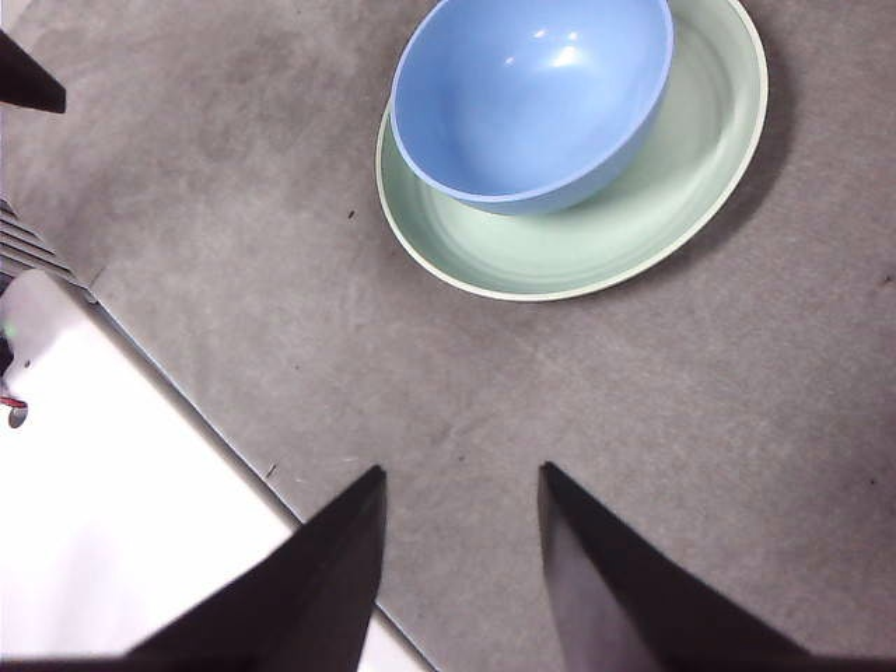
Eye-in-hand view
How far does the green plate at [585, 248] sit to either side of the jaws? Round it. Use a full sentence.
With respect to the gripper tips, the lateral displacement of the green plate at [585, 248] is 6 centimetres right.

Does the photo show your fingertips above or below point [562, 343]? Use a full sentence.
In the photo, the fingertips are below point [562, 343].

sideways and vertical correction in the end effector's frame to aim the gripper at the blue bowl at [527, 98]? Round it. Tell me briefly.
The gripper should go 4 centimetres right and 7 centimetres up.

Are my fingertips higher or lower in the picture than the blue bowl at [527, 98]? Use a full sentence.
In the picture, the fingertips appear lower than the blue bowl at [527, 98].

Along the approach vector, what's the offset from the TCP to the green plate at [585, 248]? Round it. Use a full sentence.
Counting only the direction the gripper points, the green plate at [585, 248] is ahead of the jaw tips by 21 centimetres.

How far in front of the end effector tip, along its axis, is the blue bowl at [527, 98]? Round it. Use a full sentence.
The along-axis distance from the fingertips to the blue bowl at [527, 98] works out to 27 centimetres.

